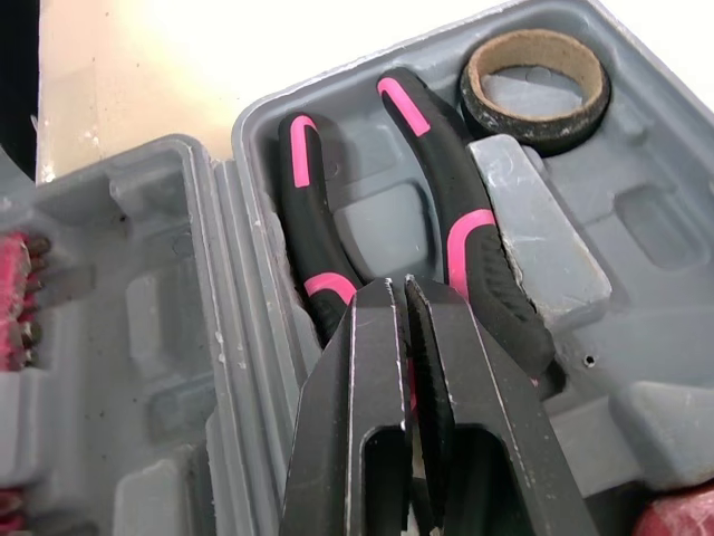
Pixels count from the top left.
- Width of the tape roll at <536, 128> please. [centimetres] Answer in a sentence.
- To fit around the tape roll at <536, 128>, the fingers should spread 4.0 cm.
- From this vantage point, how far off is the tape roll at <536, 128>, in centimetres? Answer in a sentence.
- From where the picture was taken, the tape roll at <536, 128> is about 11.6 cm away.
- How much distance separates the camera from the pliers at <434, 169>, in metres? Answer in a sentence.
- Measured from the camera, the pliers at <434, 169> is 0.116 m away.
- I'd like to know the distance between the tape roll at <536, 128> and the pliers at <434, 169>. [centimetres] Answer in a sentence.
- Measured in 3D, the distance from the tape roll at <536, 128> to the pliers at <434, 169> is 2.9 cm.
